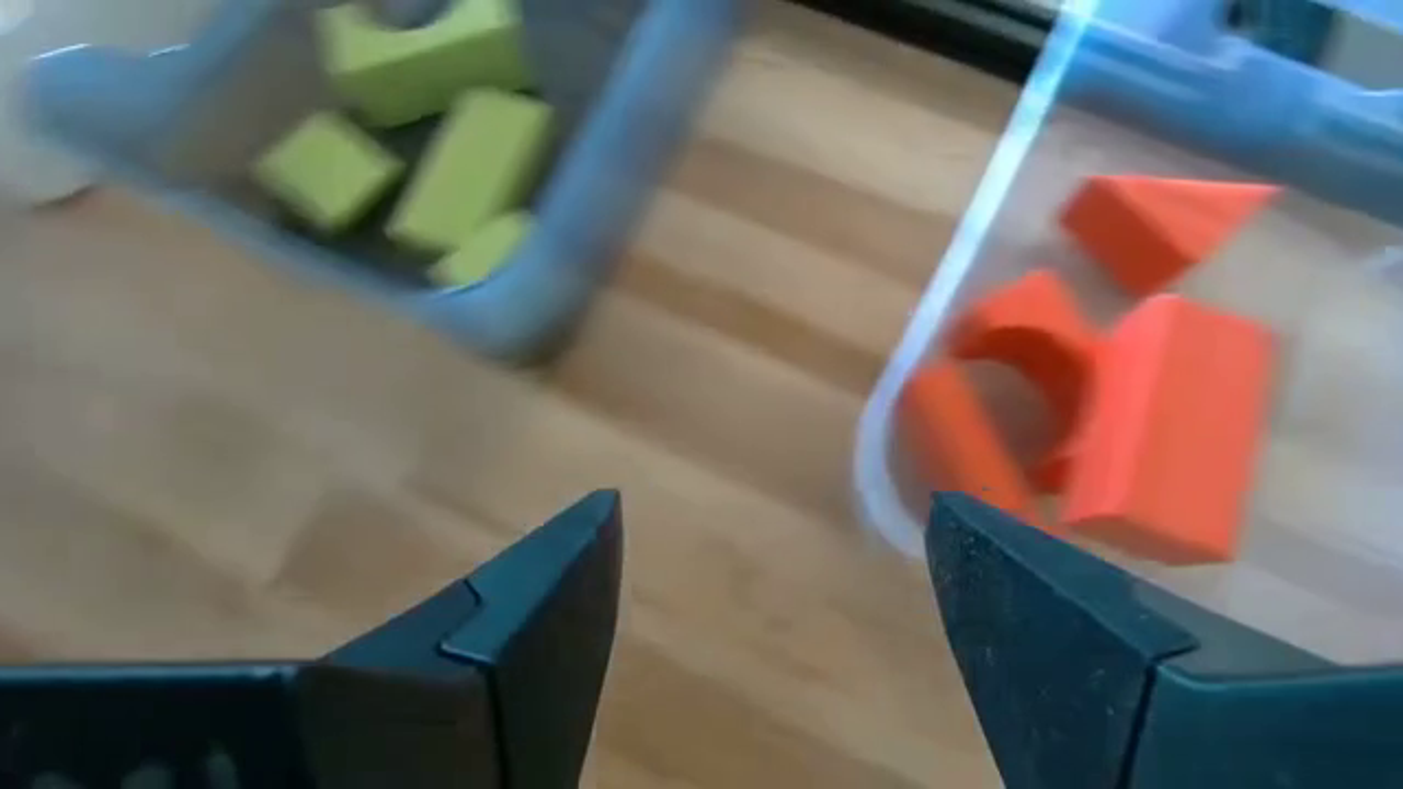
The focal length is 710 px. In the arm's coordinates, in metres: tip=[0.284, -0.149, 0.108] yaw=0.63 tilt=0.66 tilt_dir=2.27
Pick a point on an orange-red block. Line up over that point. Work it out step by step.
Orange-red block: at (1167, 450)
Going straight down, the gripper lands at: (768, 568)
Error right in the picture: about 0.094 m
Error up in the picture: about 0.023 m
Picture right, in the arm's axes = (cos(yaw), sin(yaw)) = (cos(0.63), sin(0.63)) = (0.808, 0.589)
Picture up, in the arm's axes = (-sin(yaw), cos(yaw)) = (-0.589, 0.808)
Move = error right * picture right + error up * picture up = 0.094 * (0.808, 0.589) + 0.023 * (-0.589, 0.808) = (0.062, 0.074) m
New position = tip + move = (0.284, -0.149) + (0.062, 0.074) = (0.346, -0.075) m
Distance to move = sqrt(0.062^2 + 0.074^2) = 0.097 m
Lined up already (within 0.02 m)? 0.097 >= 0.02, so no
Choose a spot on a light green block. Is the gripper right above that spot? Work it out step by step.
Light green block: at (402, 69)
Going straight down, the gripper lands at: (768, 568)
Error right in the picture: about -0.121 m
Error up in the picture: about 0.160 m
Picture right, in the arm's axes = (cos(yaw), sin(yaw)) = (cos(0.63), sin(0.63)) = (0.808, 0.589)
Picture up, in the arm's axes = (-sin(yaw), cos(yaw)) = (-0.589, 0.808)
Move = error right * picture right + error up * picture up = -0.121 * (0.808, 0.589) + 0.160 * (-0.589, 0.808) = (-0.192, 0.058) m
New position = tip + move = (0.284, -0.149) + (-0.192, 0.058) = (0.092, -0.091) m
Distance to move = sqrt((-0.192)^2 + 0.058^2) = 0.201 m
Lined up (within 0.02 m)? 0.201 >= 0.02, so no
